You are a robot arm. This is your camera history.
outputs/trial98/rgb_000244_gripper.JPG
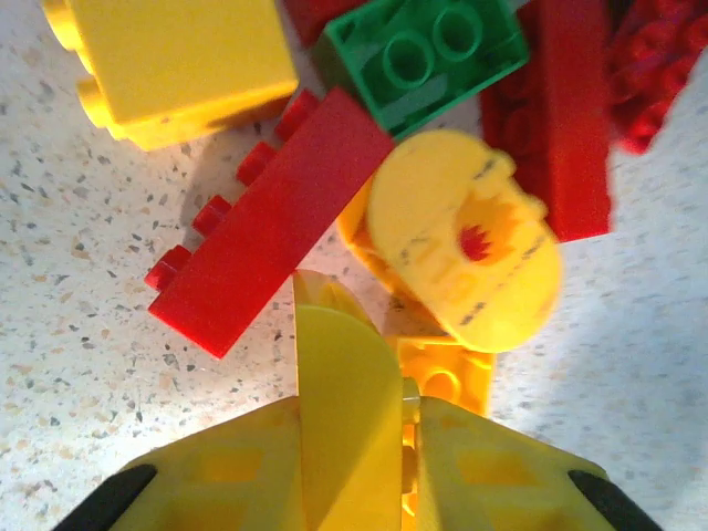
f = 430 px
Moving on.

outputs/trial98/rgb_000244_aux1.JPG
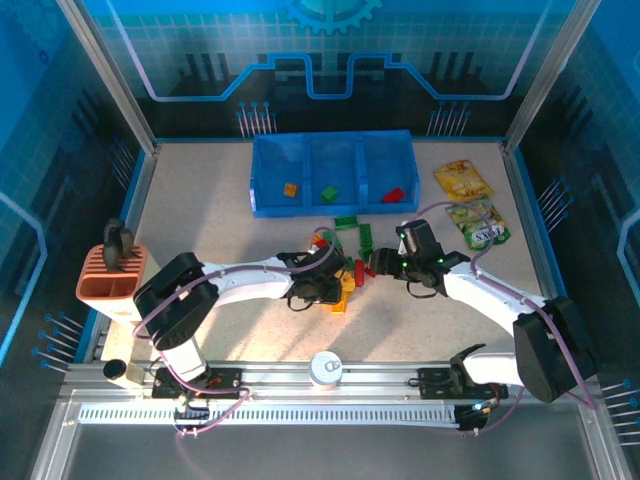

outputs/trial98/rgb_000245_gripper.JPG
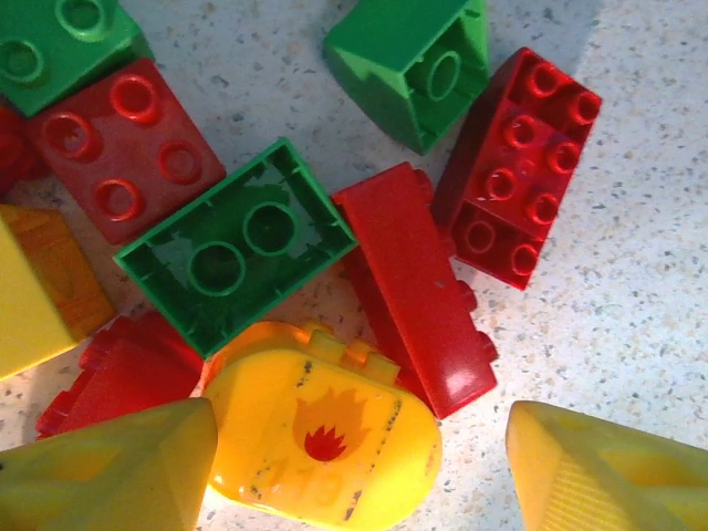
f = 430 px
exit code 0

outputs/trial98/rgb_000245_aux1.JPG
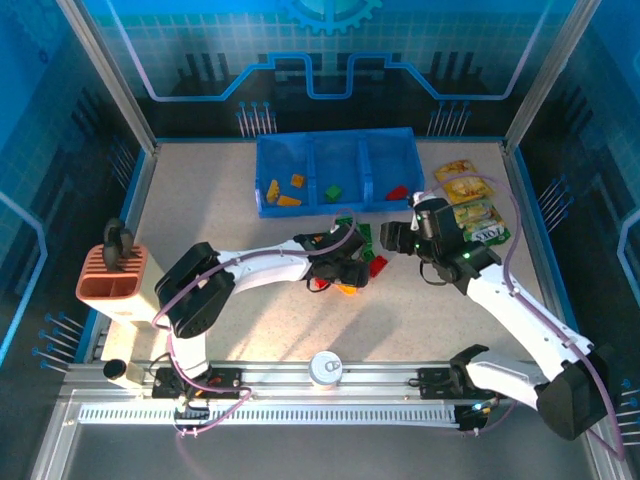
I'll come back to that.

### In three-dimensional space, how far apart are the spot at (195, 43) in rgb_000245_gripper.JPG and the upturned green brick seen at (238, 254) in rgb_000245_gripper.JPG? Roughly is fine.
6 cm.

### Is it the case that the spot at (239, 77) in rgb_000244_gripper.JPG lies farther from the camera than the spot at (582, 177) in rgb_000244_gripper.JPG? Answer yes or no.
No.

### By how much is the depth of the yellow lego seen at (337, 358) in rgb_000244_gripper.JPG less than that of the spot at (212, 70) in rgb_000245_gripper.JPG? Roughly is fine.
4 cm.

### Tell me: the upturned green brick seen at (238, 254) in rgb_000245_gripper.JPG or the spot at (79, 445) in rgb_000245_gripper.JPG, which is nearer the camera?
The spot at (79, 445) in rgb_000245_gripper.JPG.

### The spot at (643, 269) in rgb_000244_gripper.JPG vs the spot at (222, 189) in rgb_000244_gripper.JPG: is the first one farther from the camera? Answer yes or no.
Yes.

